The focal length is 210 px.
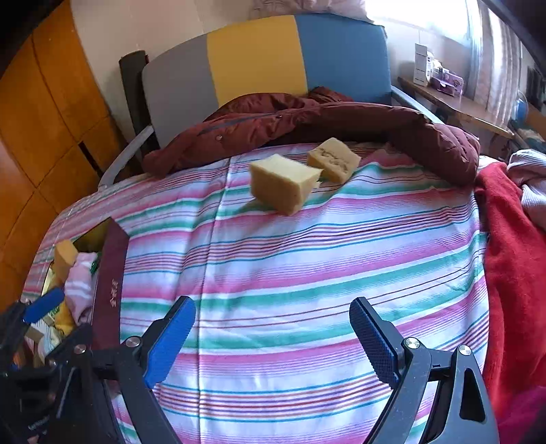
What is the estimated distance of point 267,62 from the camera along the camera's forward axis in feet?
1.964

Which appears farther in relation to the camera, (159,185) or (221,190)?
(159,185)

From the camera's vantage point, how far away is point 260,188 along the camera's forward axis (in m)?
0.272

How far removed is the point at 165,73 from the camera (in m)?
0.624

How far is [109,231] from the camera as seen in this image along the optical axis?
255mm

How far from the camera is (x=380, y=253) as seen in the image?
0.223 m

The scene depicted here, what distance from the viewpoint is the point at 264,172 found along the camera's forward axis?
0.809 ft

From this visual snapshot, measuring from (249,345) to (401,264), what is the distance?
0.623 feet

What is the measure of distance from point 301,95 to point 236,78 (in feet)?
0.892

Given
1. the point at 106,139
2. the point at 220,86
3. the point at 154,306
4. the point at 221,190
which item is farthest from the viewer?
the point at 106,139

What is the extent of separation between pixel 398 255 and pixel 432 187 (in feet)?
0.538

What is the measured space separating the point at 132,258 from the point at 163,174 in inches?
7.47

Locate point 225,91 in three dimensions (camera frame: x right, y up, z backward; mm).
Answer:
(-191, 608, -693)

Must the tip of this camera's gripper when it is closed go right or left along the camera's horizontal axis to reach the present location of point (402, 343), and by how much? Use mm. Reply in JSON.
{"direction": "right", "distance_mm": 52}

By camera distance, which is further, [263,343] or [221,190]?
[221,190]

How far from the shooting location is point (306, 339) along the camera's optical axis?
0.181m

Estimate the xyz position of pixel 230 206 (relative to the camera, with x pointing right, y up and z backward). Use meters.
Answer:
(-0.061, 0.048, -0.299)

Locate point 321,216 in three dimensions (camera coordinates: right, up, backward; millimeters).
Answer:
(62, 29, -255)

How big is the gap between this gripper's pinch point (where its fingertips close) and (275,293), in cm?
8.7

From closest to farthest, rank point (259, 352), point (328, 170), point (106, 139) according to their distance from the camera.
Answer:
1. point (259, 352)
2. point (328, 170)
3. point (106, 139)

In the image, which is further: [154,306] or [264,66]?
[264,66]

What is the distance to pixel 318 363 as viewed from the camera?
0.165 metres

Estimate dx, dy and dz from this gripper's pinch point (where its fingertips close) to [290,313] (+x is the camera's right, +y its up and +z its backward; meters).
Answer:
(0.017, -0.037, -0.070)

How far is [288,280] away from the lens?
0.220 m

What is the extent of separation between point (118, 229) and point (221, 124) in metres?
0.262

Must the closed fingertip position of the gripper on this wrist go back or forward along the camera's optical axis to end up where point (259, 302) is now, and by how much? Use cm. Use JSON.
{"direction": "forward", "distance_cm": 8.1}

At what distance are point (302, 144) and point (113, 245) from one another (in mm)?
377
